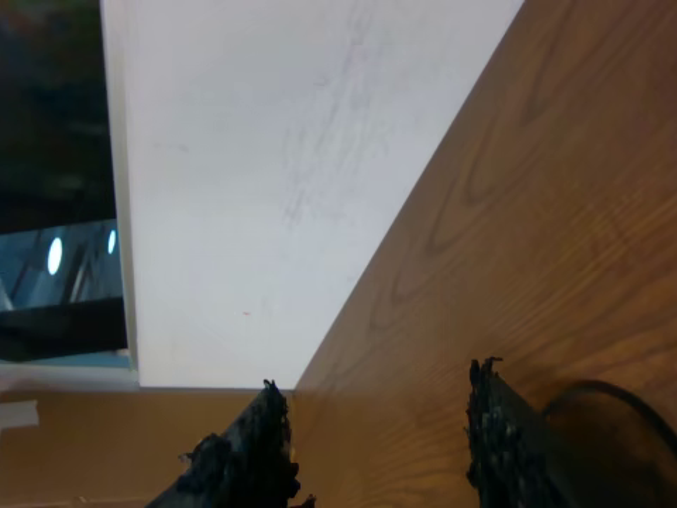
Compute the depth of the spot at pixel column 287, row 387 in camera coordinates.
roughly 112 cm

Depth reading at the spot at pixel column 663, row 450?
roughly 25 cm

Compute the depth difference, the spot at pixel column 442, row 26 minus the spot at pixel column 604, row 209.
roughly 13 cm

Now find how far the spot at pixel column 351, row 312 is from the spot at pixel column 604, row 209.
roughly 53 cm

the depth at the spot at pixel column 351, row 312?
roughly 79 cm

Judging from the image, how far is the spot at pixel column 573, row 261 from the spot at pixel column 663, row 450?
roughly 13 cm

